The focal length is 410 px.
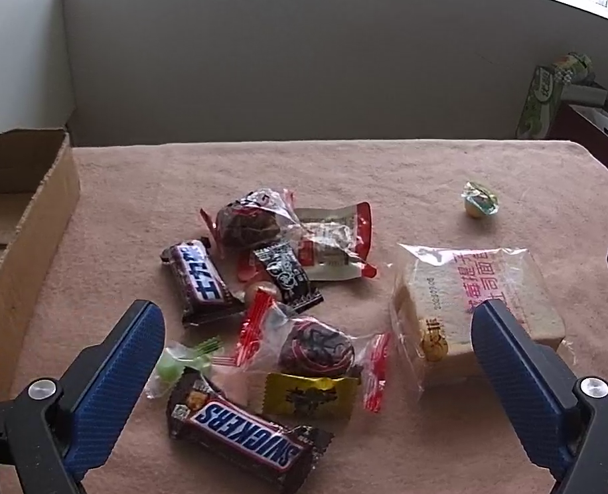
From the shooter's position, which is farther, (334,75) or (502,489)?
(334,75)

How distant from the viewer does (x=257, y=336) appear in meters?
0.23

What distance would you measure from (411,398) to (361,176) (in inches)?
9.14

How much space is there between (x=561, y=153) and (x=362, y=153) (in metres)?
0.29

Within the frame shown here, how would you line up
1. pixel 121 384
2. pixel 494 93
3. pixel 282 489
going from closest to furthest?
pixel 121 384
pixel 282 489
pixel 494 93

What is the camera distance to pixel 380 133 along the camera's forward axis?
0.91m

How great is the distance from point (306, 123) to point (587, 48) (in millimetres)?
815

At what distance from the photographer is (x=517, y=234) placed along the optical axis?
0.34 metres

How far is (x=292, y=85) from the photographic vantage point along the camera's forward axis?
80.2cm

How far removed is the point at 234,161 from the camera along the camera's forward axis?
0.40 metres

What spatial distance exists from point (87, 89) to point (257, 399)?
0.78m

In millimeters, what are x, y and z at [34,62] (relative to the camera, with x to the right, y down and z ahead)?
(-465, -292, 531)

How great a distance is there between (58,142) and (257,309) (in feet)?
0.78

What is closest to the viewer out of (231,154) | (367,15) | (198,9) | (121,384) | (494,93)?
(121,384)

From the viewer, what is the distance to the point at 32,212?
226mm

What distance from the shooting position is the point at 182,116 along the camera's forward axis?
806 millimetres

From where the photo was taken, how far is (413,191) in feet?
1.24

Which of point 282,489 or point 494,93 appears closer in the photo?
point 282,489

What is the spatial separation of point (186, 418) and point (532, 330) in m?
0.20

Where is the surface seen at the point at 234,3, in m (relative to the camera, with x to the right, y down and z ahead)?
(-0.137, -0.456, 0.669)

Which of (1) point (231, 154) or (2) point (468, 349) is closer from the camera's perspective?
(2) point (468, 349)

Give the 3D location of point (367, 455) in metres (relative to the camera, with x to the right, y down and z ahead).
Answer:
(0.032, 0.111, 0.195)

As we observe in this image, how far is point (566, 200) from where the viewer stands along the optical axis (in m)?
0.39
